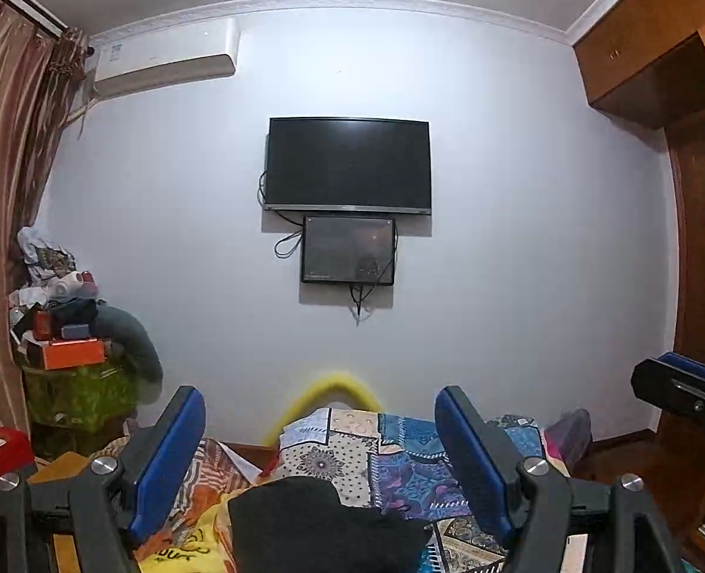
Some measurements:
Along the viewing direction, how far away is the point at column 249, row 566? Report lengths in m. Digits only.

0.41

Along the viewing direction, how far away is the point at column 176, row 319? Report lengths in m. Digits only.

1.55

Along the viewing direction, how far away is the point at column 137, row 265? Report lengths in m. Digits only.

1.54

Along the viewing direction, how far away is the point at column 300, row 364? Report lengths in m. Digits only.

1.60

Along the viewing direction, how far away is the point at column 286, row 59? Report lengths in m. Digits only.

1.54

